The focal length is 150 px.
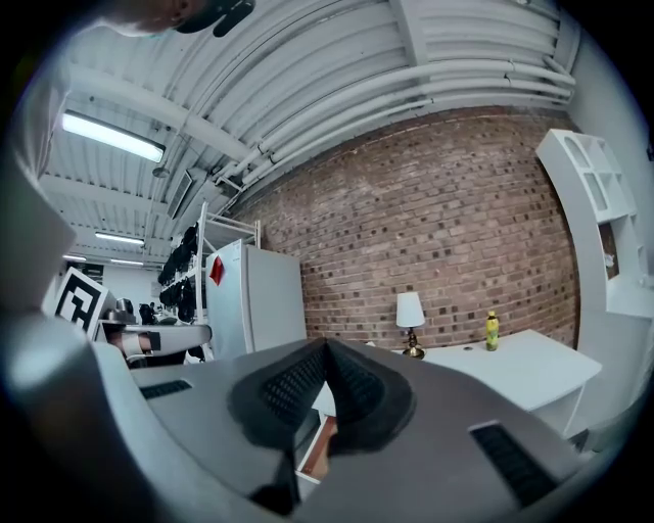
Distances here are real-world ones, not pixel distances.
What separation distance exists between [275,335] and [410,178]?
1427 mm

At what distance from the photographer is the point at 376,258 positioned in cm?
103.7

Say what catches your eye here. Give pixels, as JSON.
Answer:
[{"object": "drawer", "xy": [316, 449]}]

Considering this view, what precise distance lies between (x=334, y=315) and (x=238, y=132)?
217.0 centimetres

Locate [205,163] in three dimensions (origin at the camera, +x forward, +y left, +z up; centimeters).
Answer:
(153.5, 167.6, 132.8)

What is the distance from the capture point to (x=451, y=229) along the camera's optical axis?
829mm

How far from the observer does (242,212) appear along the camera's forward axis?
1.911 meters

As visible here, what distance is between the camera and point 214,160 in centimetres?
153.9

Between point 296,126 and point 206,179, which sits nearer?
point 296,126

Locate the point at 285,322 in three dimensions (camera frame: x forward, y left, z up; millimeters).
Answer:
(985, 301, -410)

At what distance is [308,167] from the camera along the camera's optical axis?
1449 millimetres

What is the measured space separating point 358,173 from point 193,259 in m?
1.580

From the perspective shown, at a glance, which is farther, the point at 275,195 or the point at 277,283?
the point at 275,195

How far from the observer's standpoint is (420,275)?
0.895 m

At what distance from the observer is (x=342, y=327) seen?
108.9 centimetres

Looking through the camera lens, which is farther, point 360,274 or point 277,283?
point 360,274

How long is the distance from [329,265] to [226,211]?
6.467 feet

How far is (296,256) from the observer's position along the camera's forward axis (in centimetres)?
123.2
